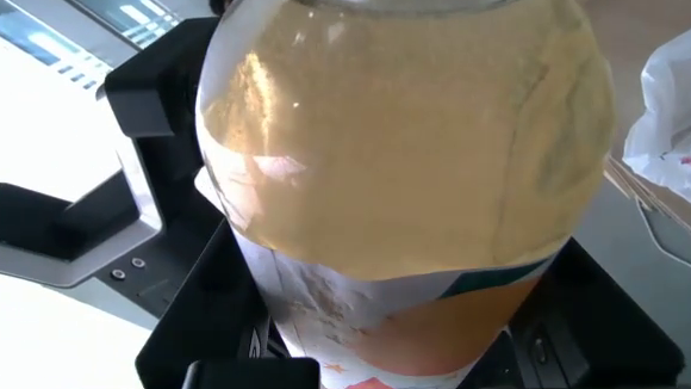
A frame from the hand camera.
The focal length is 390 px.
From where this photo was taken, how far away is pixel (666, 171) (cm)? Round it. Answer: Around 48cm.
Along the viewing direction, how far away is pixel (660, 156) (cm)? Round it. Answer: 52cm.
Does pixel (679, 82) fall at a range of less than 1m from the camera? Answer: yes
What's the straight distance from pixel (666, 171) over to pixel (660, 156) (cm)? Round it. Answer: Around 5cm, point to point.
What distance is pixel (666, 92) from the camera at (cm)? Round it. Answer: Somewhere near 53cm.
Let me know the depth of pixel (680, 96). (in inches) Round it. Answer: About 21in from the camera.
